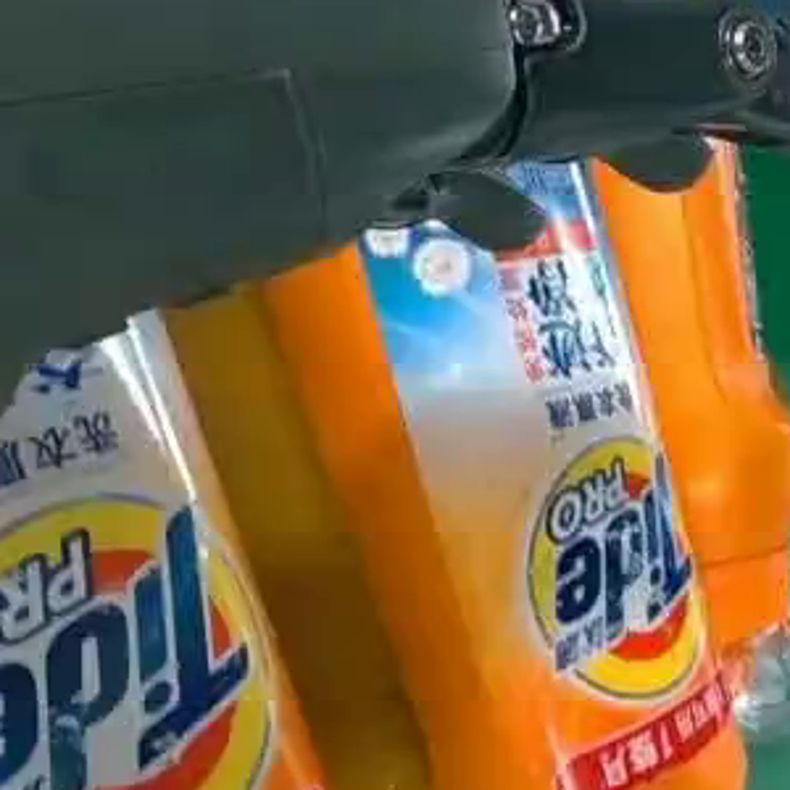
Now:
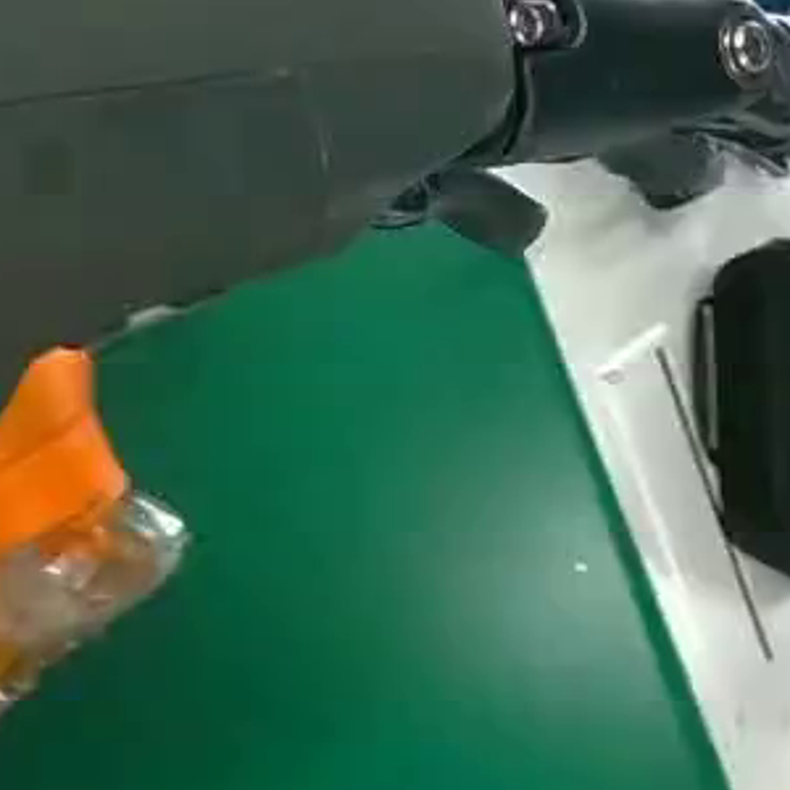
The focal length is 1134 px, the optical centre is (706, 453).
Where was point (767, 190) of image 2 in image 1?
out of view
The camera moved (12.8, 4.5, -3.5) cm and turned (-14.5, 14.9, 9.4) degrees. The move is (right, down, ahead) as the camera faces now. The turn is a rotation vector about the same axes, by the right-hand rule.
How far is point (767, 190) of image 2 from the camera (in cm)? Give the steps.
Same point in image 1: out of view, so can't triangulate
Depth ≈ 112.7 cm
